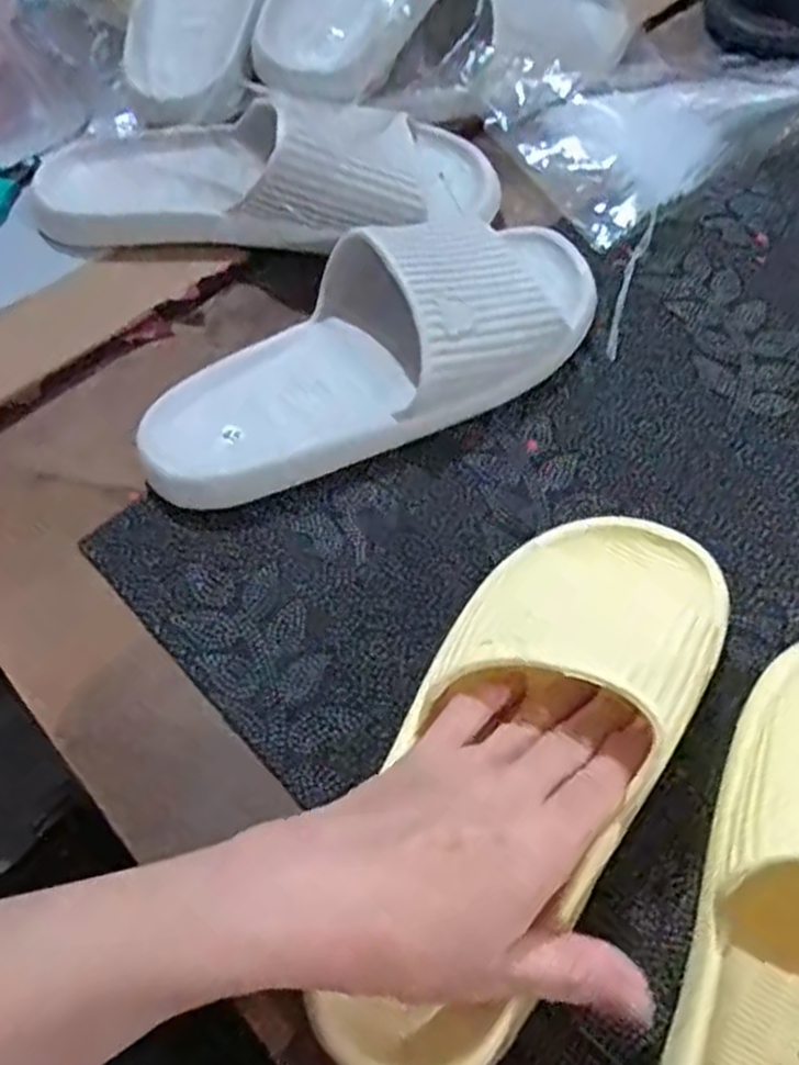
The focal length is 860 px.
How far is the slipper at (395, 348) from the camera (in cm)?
45.3
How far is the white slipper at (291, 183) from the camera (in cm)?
53.0
